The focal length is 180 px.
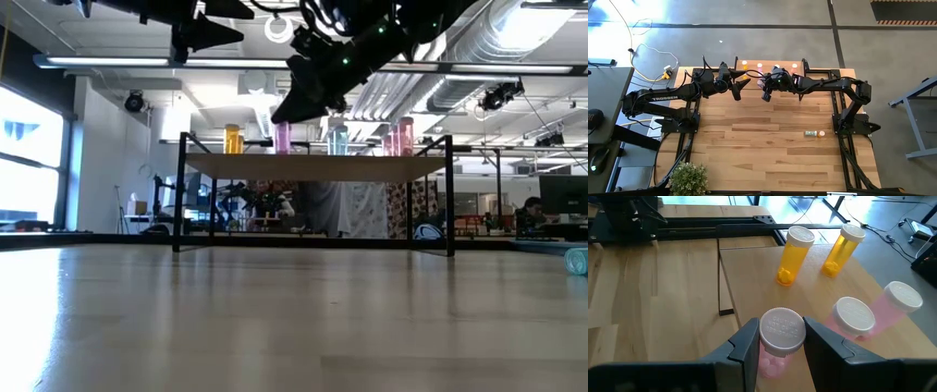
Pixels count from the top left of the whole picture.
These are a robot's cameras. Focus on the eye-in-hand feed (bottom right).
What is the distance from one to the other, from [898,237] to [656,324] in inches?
133.81

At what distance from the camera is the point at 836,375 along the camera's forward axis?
64mm

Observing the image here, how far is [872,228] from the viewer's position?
271.6 centimetres

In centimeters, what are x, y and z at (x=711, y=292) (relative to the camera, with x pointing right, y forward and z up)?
(-11.2, 36.3, 0.5)

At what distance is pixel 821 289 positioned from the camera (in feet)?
0.706

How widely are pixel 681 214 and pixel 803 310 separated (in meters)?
0.506

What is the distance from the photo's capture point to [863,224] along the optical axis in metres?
2.762

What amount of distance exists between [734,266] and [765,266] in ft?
0.127

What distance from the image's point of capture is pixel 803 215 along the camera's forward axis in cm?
259.9

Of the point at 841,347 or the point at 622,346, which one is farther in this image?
the point at 622,346

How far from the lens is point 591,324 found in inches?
10.93

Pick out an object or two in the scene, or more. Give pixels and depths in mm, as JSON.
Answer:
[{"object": "pink bottle", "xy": [778, 338], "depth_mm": 90}]

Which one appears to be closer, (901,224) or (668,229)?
(668,229)

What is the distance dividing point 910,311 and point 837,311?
6.7 cm

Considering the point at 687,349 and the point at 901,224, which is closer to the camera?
the point at 687,349

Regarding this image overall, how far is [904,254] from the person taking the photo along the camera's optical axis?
2.414m

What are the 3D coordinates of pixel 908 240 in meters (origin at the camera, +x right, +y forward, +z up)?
(2.182, 2.696, 0.831)

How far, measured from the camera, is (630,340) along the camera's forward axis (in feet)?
0.898
